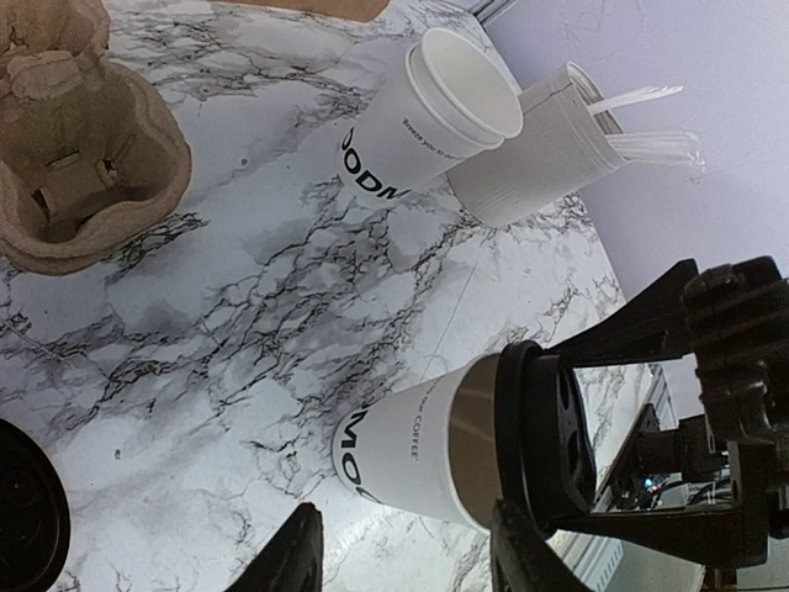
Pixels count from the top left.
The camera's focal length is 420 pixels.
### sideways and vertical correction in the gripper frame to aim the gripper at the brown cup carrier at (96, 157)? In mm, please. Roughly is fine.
175 mm left / 87 mm up.

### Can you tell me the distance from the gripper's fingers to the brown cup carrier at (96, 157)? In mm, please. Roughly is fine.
About 239 mm.

